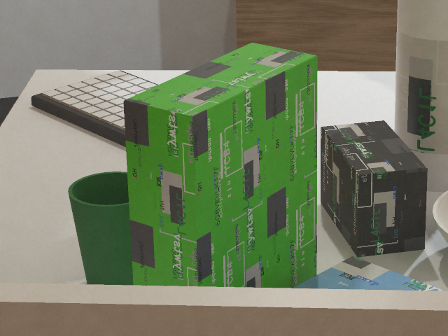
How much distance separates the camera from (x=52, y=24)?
381.9 cm

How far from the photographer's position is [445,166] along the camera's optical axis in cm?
137.2

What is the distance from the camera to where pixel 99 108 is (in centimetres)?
157.0

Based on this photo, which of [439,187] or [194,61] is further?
[194,61]

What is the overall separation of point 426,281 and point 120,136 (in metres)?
0.432

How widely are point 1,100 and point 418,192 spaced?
272.8 cm

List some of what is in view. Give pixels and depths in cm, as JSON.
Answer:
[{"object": "box", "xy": [226, 173], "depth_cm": 105.2}]

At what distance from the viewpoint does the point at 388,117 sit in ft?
5.160

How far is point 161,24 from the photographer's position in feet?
12.760

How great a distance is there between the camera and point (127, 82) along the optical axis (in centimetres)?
164.8

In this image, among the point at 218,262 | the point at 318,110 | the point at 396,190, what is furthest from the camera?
the point at 318,110

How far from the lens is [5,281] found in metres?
1.229

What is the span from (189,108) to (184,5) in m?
2.897

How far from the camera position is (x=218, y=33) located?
12.915 feet

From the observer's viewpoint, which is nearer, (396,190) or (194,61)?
(396,190)

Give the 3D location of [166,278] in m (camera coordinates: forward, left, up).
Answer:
(1.071, 0.043, -0.084)

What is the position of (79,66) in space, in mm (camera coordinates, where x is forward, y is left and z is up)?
(3881, 398, 280)

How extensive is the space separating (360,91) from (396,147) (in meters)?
0.380
